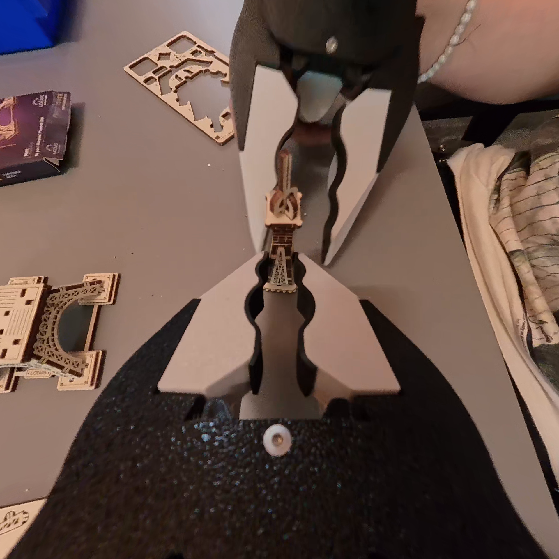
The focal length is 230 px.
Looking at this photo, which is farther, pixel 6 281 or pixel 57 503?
pixel 6 281

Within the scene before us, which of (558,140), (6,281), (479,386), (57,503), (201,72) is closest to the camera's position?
(57,503)

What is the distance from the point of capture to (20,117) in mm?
222

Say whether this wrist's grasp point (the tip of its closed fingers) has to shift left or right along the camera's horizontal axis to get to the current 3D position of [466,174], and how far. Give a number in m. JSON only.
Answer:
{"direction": "right", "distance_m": 0.204}

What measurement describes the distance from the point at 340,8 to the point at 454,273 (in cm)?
17.6

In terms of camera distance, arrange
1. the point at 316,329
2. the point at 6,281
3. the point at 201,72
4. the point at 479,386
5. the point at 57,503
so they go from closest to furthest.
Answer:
the point at 57,503 < the point at 316,329 < the point at 479,386 < the point at 6,281 < the point at 201,72

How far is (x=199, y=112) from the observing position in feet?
0.796

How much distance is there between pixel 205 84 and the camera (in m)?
0.255

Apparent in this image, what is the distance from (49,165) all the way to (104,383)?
0.658ft

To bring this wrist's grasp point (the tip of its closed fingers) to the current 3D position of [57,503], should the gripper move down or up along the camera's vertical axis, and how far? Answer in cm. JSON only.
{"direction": "down", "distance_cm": 5.6}

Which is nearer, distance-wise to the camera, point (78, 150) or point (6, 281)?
point (6, 281)

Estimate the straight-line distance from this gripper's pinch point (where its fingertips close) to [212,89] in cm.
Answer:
22.6

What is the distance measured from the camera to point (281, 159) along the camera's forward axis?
0.095 metres

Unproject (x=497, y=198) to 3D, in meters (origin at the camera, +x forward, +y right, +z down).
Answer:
(0.245, 0.228, -0.085)

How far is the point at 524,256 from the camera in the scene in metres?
0.207

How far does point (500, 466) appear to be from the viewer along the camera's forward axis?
0.463ft

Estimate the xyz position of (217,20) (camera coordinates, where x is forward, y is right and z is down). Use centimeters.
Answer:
(29.1, -7.8, -32.1)

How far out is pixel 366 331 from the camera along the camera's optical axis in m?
0.082

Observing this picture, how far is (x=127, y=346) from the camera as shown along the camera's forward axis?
0.557 ft

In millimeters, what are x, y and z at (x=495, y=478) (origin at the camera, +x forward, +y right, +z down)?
(48, 44, 40)

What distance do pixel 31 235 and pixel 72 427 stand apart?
16.2 cm

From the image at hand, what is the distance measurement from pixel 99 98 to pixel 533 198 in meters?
0.440

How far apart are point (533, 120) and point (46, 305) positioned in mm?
604

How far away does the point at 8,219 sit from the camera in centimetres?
20.7

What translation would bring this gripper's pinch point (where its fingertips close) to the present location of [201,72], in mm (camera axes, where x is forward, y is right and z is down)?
(108, -86, -216)

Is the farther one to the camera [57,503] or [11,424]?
[11,424]

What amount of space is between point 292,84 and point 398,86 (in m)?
0.059
